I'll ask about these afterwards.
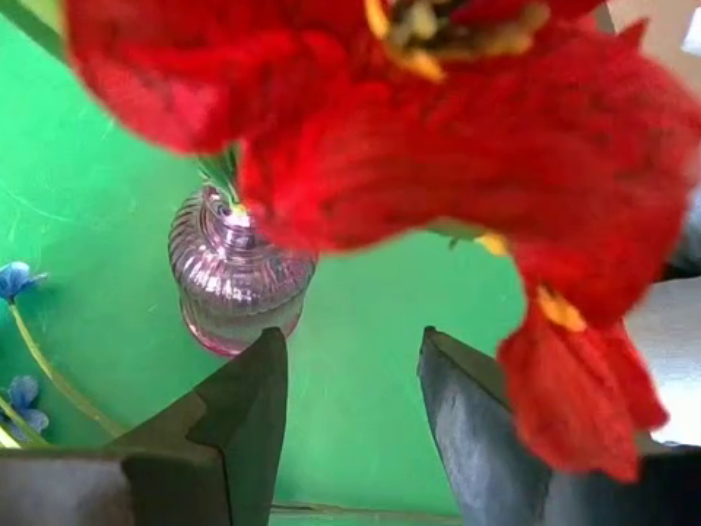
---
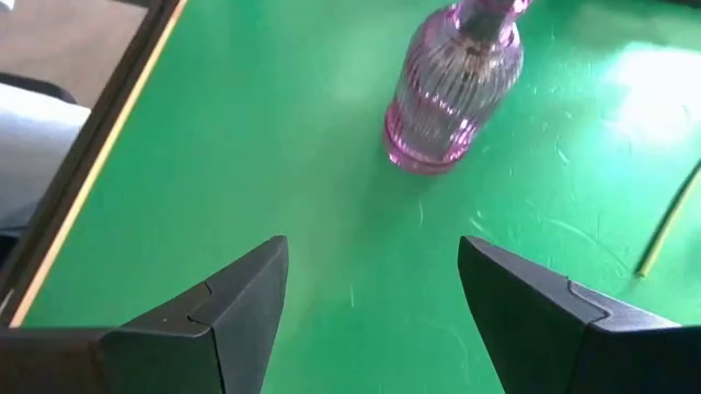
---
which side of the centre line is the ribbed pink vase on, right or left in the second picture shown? right
